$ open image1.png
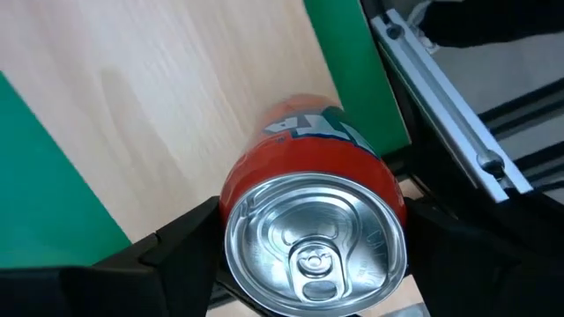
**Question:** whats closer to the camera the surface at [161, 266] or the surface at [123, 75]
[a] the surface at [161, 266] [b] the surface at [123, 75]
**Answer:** [a]

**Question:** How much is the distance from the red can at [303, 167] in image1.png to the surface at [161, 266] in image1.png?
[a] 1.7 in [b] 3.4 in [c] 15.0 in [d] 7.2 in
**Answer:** [a]

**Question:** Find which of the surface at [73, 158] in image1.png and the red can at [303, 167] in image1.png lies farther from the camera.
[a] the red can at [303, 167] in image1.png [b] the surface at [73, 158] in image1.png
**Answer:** [b]

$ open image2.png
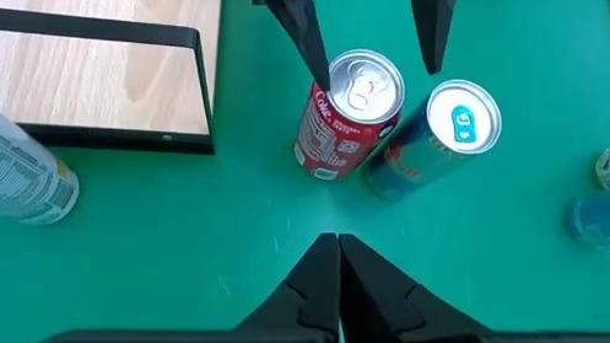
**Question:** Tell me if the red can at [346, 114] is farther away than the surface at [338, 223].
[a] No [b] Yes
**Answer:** [a]

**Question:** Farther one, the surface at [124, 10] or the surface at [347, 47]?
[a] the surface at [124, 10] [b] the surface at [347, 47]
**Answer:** [b]

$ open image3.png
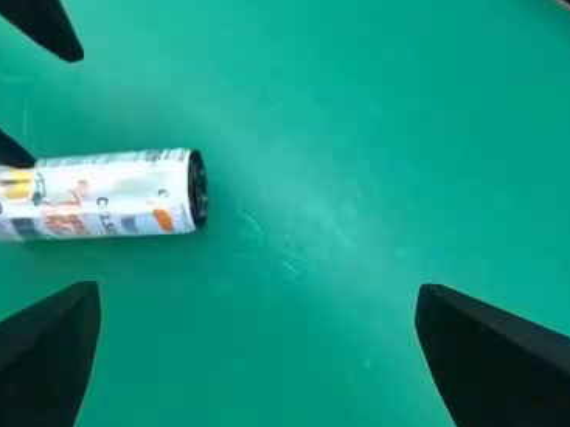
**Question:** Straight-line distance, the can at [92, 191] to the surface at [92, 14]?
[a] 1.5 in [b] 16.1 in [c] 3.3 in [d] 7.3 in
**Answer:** [d]

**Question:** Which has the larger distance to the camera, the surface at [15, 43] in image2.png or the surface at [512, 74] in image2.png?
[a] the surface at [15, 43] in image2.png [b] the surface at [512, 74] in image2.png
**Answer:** [b]

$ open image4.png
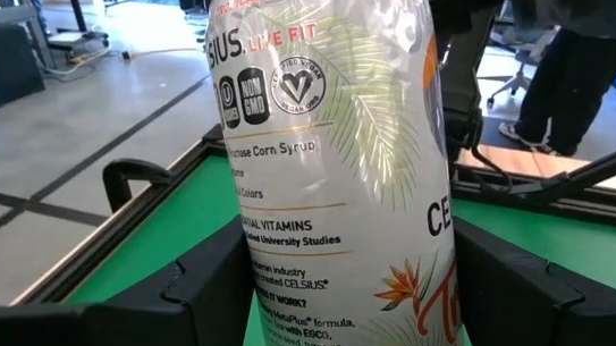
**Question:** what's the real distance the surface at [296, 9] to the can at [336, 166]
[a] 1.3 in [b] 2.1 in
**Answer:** [a]

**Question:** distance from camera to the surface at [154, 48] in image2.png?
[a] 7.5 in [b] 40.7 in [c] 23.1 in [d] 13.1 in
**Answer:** [d]

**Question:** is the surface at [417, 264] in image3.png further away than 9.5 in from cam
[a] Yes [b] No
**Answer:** [a]

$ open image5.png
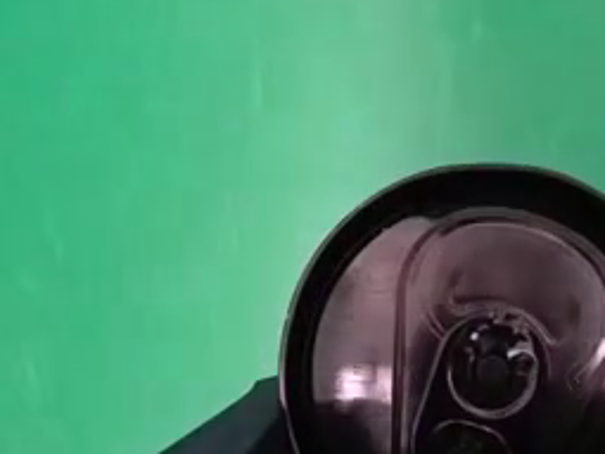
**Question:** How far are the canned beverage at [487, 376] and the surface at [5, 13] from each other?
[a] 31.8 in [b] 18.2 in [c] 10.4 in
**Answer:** [c]

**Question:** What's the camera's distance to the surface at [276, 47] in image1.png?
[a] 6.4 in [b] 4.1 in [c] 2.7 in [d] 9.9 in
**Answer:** [a]

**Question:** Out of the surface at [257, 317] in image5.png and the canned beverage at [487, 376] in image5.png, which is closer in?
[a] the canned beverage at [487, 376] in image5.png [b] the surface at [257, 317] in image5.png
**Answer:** [a]

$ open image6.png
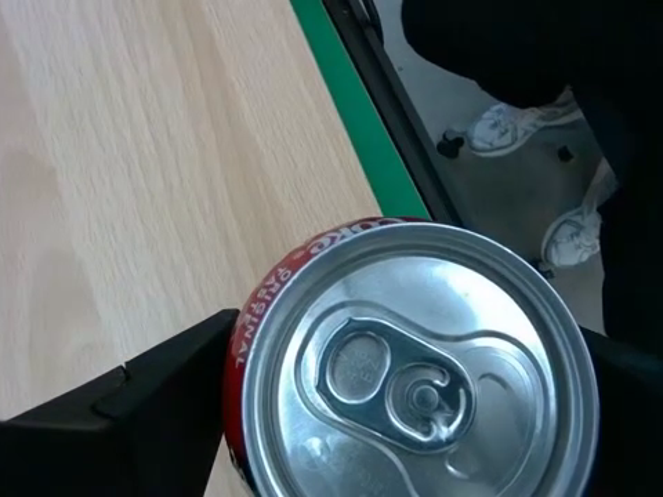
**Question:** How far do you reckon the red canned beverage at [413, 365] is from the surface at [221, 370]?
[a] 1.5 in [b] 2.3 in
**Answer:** [a]

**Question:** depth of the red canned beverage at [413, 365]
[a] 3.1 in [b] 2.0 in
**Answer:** [a]

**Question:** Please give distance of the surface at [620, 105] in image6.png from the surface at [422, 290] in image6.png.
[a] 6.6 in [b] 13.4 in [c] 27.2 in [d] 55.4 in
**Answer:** [c]

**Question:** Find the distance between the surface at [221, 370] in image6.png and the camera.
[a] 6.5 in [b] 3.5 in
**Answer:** [b]

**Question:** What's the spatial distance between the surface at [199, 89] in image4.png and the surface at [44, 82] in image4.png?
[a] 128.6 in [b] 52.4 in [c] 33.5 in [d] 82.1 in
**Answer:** [b]

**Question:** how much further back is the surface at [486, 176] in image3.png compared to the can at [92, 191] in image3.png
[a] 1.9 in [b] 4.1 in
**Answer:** [a]

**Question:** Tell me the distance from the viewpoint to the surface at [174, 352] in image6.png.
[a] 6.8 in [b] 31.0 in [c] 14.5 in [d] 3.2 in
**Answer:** [d]

